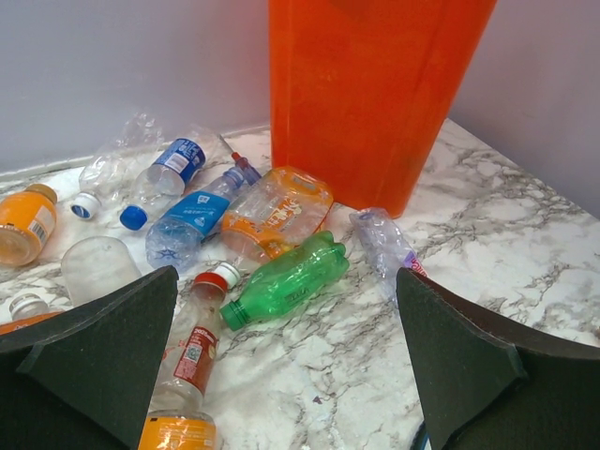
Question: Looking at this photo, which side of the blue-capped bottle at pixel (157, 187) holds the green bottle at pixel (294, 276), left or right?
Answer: right

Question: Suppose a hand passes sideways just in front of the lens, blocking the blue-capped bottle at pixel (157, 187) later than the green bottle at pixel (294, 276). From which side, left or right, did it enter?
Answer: right

